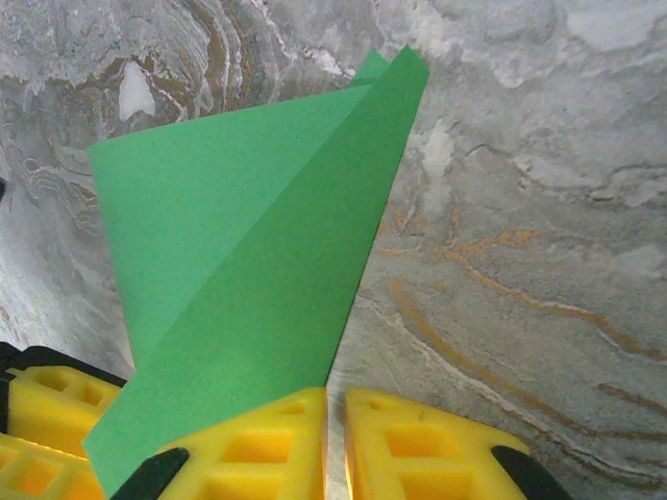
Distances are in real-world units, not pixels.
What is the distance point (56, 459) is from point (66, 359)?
0.046 m

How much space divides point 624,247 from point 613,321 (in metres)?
0.012

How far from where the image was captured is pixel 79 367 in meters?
0.142

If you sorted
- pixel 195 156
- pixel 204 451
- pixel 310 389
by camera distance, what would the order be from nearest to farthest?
pixel 204 451 → pixel 310 389 → pixel 195 156

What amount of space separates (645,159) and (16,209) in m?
0.254

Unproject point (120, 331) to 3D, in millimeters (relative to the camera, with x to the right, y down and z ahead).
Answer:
(-83, 31, 156)

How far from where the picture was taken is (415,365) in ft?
0.272

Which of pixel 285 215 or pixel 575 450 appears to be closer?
pixel 575 450

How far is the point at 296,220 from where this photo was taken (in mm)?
90

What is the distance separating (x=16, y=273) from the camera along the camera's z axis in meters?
0.217

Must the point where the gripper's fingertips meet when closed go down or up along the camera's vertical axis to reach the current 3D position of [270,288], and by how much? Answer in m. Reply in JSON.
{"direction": "up", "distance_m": 0.027}

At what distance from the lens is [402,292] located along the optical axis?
8.2cm

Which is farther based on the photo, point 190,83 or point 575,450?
point 190,83

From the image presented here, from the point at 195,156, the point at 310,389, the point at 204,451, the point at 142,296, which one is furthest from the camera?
the point at 142,296

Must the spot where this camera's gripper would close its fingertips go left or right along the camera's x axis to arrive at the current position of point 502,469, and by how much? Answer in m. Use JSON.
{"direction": "right", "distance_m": 0.023}

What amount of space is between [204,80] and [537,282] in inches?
3.76

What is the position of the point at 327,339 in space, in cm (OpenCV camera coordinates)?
(-0.2, 2.0, 9.3)

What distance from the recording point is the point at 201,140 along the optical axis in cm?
10.9

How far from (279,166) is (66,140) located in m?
0.121

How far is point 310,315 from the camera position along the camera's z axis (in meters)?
0.093

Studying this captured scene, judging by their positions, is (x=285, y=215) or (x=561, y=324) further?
(x=285, y=215)

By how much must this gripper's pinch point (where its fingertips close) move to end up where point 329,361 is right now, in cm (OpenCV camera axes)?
(-0.2, -0.9, 0.2)

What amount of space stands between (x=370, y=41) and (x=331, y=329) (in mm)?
61

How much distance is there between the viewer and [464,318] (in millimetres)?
76

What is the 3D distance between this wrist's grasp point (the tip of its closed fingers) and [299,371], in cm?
1.2

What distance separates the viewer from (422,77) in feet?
0.244

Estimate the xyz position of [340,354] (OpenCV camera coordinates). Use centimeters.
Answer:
(0.1, 2.4, 9.4)
